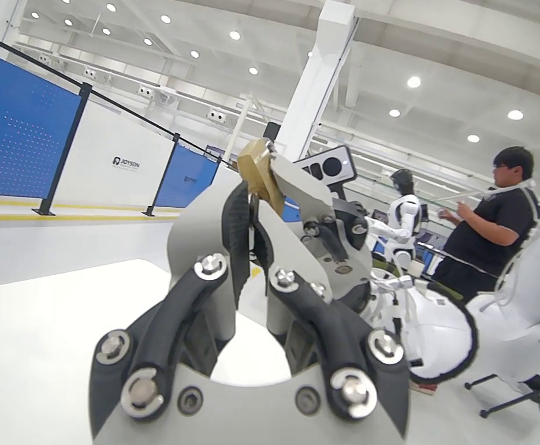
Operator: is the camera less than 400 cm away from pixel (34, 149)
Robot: yes
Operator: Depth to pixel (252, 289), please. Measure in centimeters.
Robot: 283.0 cm, roughly.
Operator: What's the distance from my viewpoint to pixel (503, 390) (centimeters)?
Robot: The depth is 243.4 cm.
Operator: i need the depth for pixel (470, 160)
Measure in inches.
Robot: Around 268.1 in.
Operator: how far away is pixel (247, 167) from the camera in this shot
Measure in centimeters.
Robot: Its depth is about 19.7 cm.
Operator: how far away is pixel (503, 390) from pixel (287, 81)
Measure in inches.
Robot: ~283.1 in
